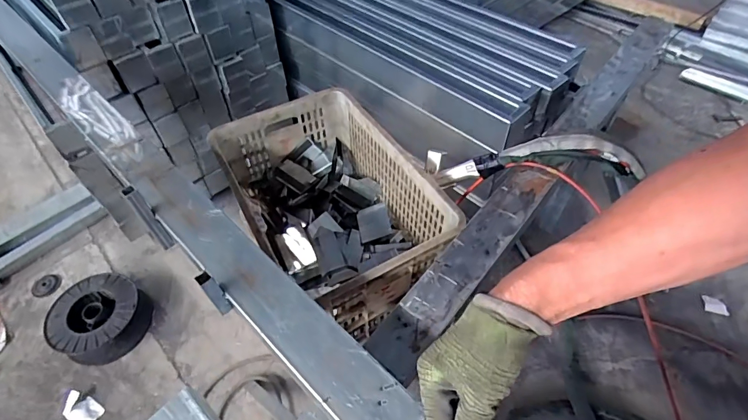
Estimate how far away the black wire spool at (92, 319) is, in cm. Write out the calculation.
Edge pixels: (44, 318), (152, 318)
Physical size ≈ 33.1 cm
Size in the image = 152 - 44 = 108 px
Focal length ≈ 410 px
Distance = focal length * physical size / size in the image = 410 * 33.1 / 108 = 125.7 cm
